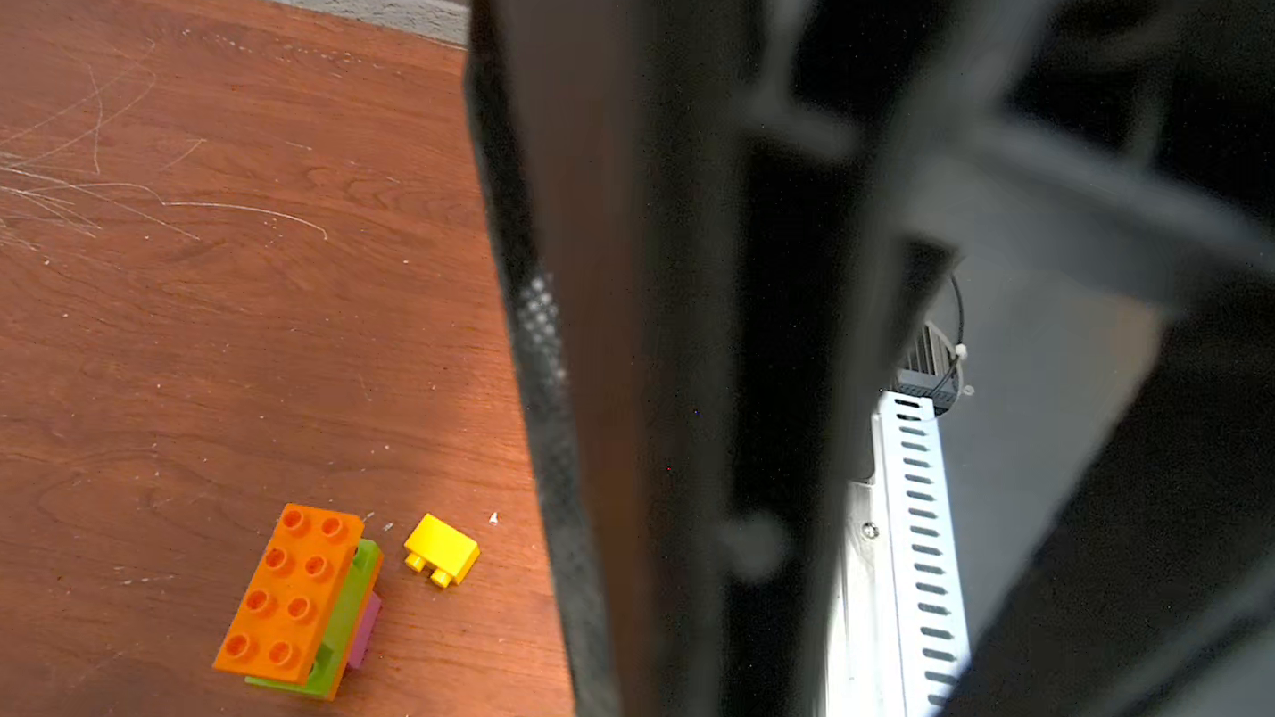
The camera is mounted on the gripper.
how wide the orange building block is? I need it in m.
0.034
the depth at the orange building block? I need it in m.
0.233
